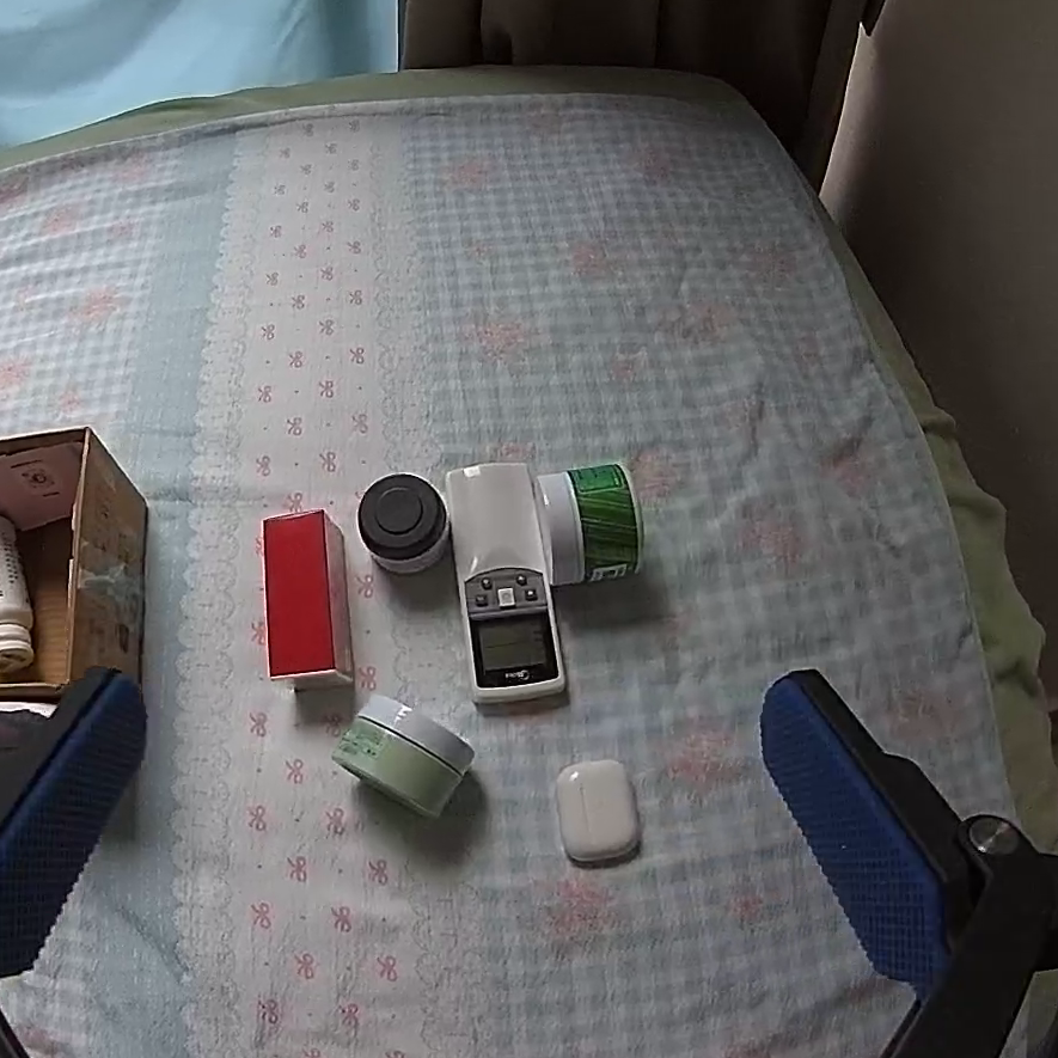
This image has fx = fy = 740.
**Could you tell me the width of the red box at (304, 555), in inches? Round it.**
2 in

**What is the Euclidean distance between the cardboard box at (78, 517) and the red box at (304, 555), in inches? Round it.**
6 in

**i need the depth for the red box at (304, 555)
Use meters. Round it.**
0.44 m

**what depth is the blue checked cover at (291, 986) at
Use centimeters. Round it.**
34 cm

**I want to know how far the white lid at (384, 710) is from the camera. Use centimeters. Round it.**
38 cm

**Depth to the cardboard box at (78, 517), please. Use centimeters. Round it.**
39 cm

